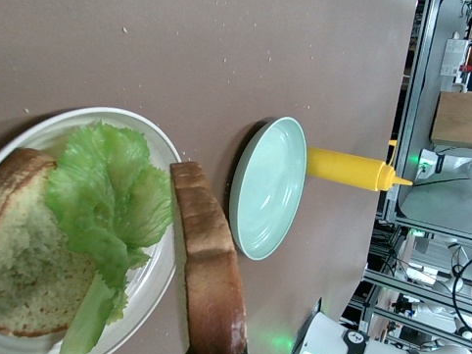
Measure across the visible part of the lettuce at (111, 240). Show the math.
Actual size ≈ 13.4 cm
Edges: (101, 123), (118, 317)
Size in pixels = √((118 - 101)² + (317 - 123)²) = 195 px
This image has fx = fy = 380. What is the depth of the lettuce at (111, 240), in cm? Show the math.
Distance from the camera = focal length × actual size / size in pixels = 380 × 13.4 / 195 = 26.1 cm
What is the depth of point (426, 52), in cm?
185.4
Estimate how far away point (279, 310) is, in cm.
75.6
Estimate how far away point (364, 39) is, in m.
0.808
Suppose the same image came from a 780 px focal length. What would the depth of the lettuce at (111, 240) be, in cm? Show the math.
Distance from the camera = focal length × actual size / size in pixels = 780 × 13.4 / 195 = 53.6 cm
